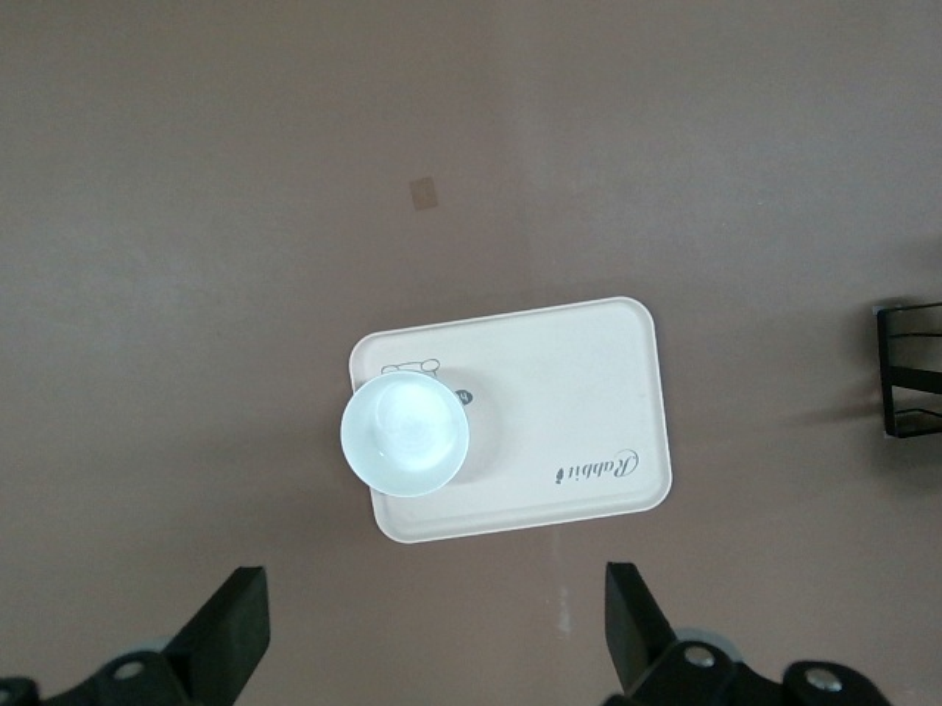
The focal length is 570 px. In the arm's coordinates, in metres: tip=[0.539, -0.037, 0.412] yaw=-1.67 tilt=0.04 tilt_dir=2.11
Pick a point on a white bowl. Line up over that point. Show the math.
White bowl: at (404, 427)
Going straight down, the gripper lands at: (479, 374)
Gap right in the picture ~ -0.076 m
Gap up in the picture ~ -0.049 m
Picture right, in the arm's axes = (cos(yaw), sin(yaw)) = (cos(-1.67), sin(-1.67)) = (-0.099, -0.995)
Picture up, in the arm's axes = (-sin(yaw), cos(yaw)) = (0.995, -0.099)
Move = gap right * picture right + gap up * picture up = -0.076 * (-0.099, -0.995) + (-0.049) * (0.995, -0.099) = (-0.041, 0.080) m
Target = tip + move = (0.539, -0.037) + (-0.041, 0.080) = (0.498, 0.043) m
Distance to move = sqrt((-0.041)**2 + 0.080**2) = 0.090 m
Already lined up (within 0.02 m)? 0.090 >= 0.02, so no
